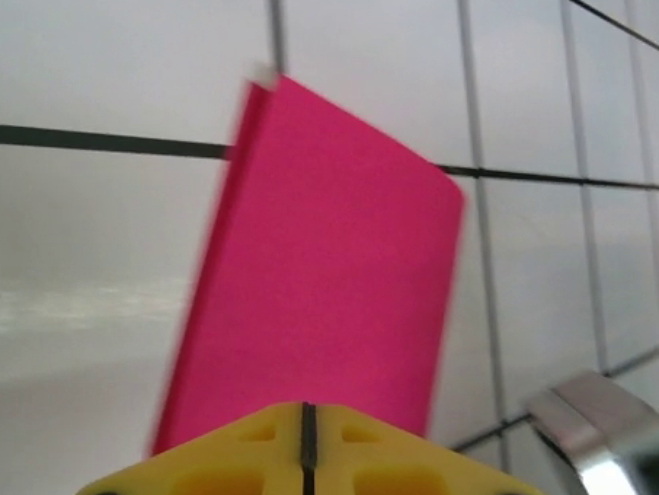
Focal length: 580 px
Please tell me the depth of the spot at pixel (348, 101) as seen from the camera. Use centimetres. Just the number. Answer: 18.1
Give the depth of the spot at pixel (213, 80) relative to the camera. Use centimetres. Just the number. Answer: 14.6
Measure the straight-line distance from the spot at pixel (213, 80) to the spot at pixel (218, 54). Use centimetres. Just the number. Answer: 0.8
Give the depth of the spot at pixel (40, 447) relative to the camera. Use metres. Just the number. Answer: 0.112
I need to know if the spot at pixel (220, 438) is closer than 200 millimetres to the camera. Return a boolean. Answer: True
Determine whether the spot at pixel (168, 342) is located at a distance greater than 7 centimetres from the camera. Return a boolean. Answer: True
